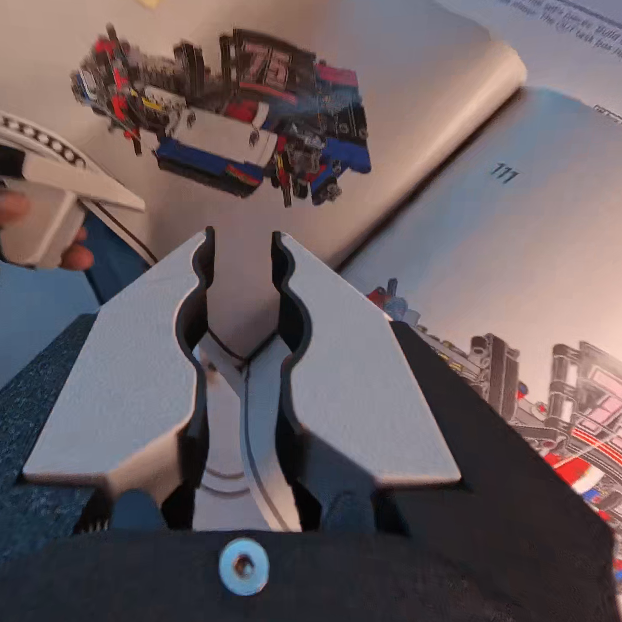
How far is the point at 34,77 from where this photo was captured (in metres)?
0.183

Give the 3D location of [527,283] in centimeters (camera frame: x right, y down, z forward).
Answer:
(8.6, -1.3, 18.7)

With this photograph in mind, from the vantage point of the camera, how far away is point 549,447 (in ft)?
0.595

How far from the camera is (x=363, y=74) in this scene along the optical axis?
0.645ft

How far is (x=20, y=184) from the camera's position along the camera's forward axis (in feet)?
0.639

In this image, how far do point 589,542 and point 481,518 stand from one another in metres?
0.013

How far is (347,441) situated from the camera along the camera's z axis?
0.236ft

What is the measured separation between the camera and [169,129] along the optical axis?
21.5 centimetres

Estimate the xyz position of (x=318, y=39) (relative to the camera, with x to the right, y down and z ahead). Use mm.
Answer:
(3, -138, 202)

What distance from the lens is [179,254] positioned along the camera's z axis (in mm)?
111

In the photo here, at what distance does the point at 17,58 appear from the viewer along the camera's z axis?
0.175 metres

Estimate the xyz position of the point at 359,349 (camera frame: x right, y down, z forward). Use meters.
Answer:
(0.009, 0.007, 0.090)

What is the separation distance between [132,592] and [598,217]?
201 mm

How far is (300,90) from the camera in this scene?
20.5 cm

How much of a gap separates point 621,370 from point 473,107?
0.120 metres
